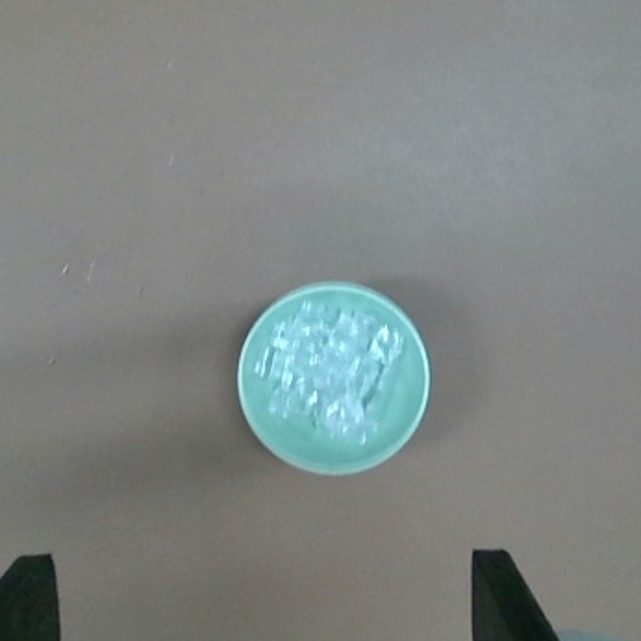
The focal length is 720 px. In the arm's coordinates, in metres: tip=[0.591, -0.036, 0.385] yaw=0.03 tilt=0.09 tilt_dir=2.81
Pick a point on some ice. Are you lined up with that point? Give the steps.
Ice: pixel (330, 358)
Spot straight below the gripper: (333, 343)
Gap right in the image ≈ -0.002 m
Gap up in the image ≈ -0.011 m
Image right, in the arm's axes = (cos(yaw), sin(yaw)) = (cos(0.03), sin(0.03)) = (1.000, 0.030)
Image up, in the arm's axes = (-sin(yaw), cos(yaw)) = (-0.030, 1.000)
Move = gap right × image right + gap up × image up = -0.002 × (1.000, 0.030) + (-0.011) × (-0.030, 1.000) = (-0.002, -0.011) m
New position = tip + move = (0.591, -0.036) + (-0.002, -0.011) = (0.589, -0.047) m
Distance to move = √((-0.002)² + (-0.011)²) = 0.011 m
Lined up (within 0.02 m)? 0.011 < 0.02, so yes
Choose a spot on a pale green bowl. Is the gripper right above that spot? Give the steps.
Pale green bowl: pixel (321, 454)
Spot straight below the gripper: (333, 343)
Gap right in the image ≈ -0.008 m
Gap up in the image ≈ -0.082 m
Image right, in the arm's axes = (cos(yaw), sin(yaw)) = (cos(0.03), sin(0.03)) = (1.000, 0.030)
Image up, in the arm's axes = (-sin(yaw), cos(yaw)) = (-0.030, 1.000)
Move = gap right × image right + gap up × image up = -0.008 × (1.000, 0.030) + (-0.082) × (-0.030, 1.000) = (-0.006, -0.082) m
New position = tip + move = (0.591, -0.036) + (-0.006, -0.082) = (0.585, -0.118) m
Distance to move = √((-0.006)² + (-0.082)²) = 0.082 m
Lined up (within 0.02 m)? 0.082 ≥ 0.02, so no
